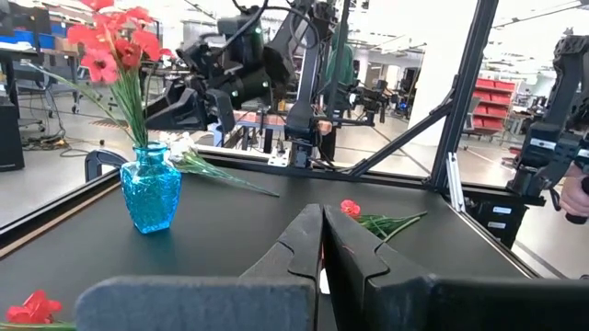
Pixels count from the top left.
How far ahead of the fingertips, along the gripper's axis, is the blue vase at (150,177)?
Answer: About 0.289 m along the axis.
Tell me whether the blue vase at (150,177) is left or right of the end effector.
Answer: That's left.
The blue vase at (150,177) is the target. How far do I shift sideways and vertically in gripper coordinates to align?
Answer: It's 0.216 m left and 0.100 m down in the gripper's frame.
